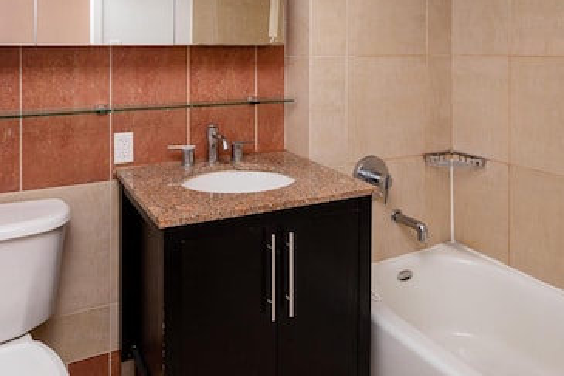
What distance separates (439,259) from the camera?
2396 mm

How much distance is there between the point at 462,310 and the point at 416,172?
1.98 feet

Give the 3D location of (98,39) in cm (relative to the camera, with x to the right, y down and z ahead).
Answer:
(-60, -48, 179)

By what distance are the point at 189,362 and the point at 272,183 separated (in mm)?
666

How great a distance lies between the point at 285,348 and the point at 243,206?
1.56ft

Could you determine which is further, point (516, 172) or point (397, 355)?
point (516, 172)

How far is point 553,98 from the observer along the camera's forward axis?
6.51 ft

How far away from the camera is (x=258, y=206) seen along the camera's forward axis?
5.16 feet

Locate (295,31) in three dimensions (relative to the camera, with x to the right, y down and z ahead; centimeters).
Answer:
(6, -61, 213)

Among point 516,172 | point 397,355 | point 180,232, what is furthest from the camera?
point 516,172

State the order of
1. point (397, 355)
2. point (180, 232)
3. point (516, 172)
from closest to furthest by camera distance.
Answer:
point (180, 232), point (397, 355), point (516, 172)

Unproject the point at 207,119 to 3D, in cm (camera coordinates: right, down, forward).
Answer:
(-28, -26, 214)

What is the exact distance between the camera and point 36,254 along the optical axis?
1682 mm

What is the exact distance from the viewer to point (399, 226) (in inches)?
93.5

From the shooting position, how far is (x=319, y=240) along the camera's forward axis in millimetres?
1703

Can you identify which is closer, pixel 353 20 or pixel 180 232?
pixel 180 232

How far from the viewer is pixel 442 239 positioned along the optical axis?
2.51 metres

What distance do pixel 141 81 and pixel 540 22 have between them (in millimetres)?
1474

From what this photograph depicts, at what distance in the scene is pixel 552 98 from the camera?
6.53 feet

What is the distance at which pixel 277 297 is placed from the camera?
5.48ft

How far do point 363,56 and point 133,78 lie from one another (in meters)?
0.88

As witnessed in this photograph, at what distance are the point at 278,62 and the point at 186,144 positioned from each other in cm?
51
